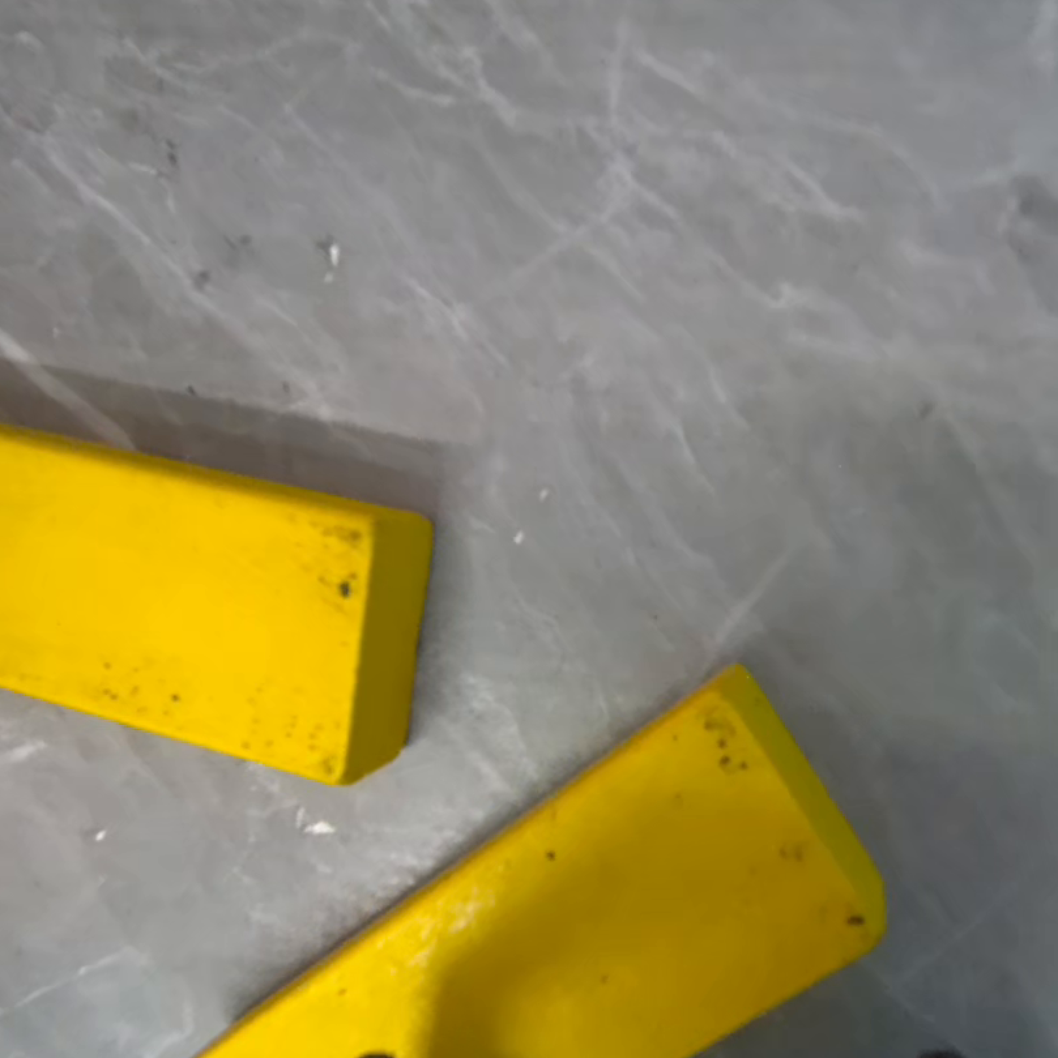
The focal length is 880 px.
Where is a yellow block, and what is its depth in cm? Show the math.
Location: (191, 601)
Edge pixels: (52, 701), (107, 448)
Apparent size = sqrt((107 - 52)**2 + (701 - 448)**2) = 259 px
Actual size ~ 3.0 cm
Distance = focal length * actual size / apparent size = 880 * 3.0 / 259 = 10.2 cm
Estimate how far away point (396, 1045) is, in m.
0.103
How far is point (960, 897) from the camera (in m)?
0.102
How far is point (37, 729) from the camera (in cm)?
12.8
